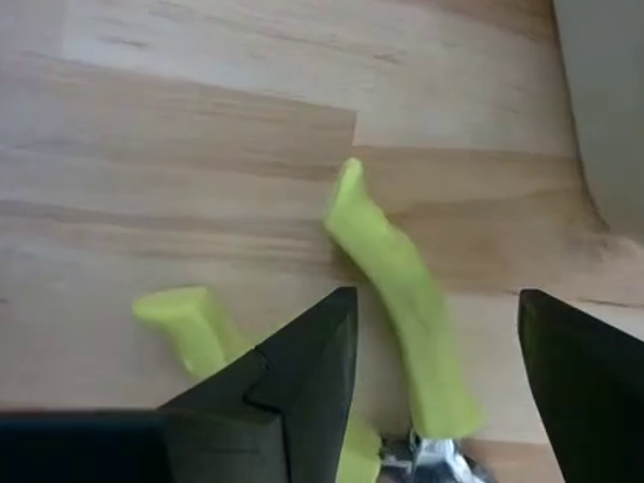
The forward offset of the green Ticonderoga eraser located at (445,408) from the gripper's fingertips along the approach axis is 1.0 cm.
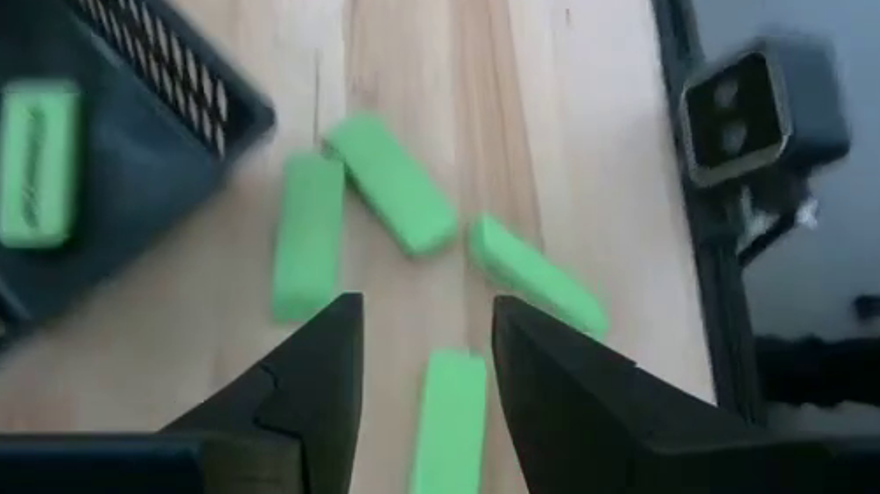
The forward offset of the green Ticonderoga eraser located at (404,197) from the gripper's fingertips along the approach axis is 10.1 cm.
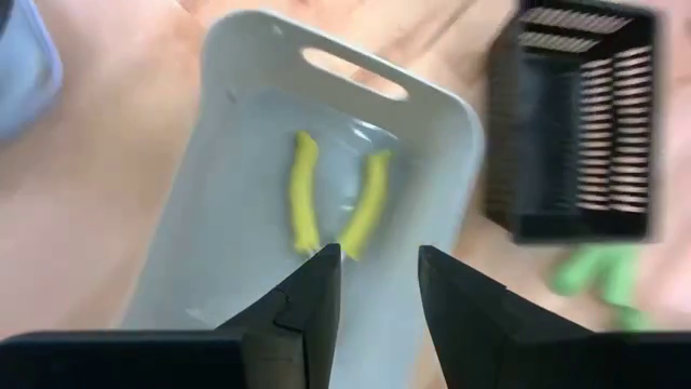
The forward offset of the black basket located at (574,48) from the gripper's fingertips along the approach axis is 18.6 cm.
